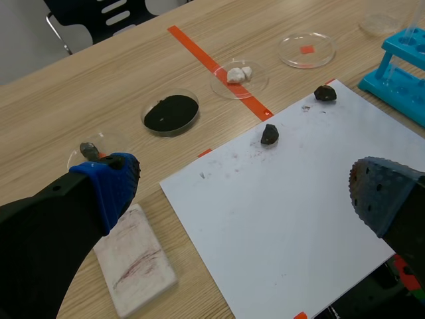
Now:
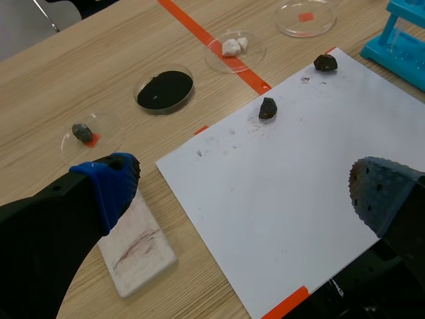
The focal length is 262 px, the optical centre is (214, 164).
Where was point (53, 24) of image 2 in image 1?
[65, 46]
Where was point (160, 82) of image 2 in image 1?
[167, 105]
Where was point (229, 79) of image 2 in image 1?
[233, 105]
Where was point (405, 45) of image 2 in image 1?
[400, 80]
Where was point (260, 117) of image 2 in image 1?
[262, 142]
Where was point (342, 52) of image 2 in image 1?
[341, 84]
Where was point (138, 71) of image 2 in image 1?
[146, 94]
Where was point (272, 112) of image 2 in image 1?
[274, 138]
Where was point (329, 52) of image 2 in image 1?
[328, 84]
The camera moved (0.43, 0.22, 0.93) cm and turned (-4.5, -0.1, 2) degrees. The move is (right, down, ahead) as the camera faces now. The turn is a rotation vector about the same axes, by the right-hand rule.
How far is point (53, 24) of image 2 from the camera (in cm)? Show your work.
Match in image 1: (65, 46)
Lens distortion: small
With the camera's turn undone = (65, 46) rotated by (4.5, 0.1, -2) degrees = (55, 26)
Shift in x = 55 − 53 = 2 px, too small to triangulate
Depth ≈ 83.1 cm
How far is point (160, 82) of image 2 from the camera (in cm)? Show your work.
Match in image 1: (167, 105)
Lens distortion: small
With the camera's turn undone = (167, 105) rotated by (4.5, 0.1, -2) degrees = (164, 85)
Shift in x = 164 − 160 = 4 px, too small to triangulate
Depth ≈ 38.4 cm
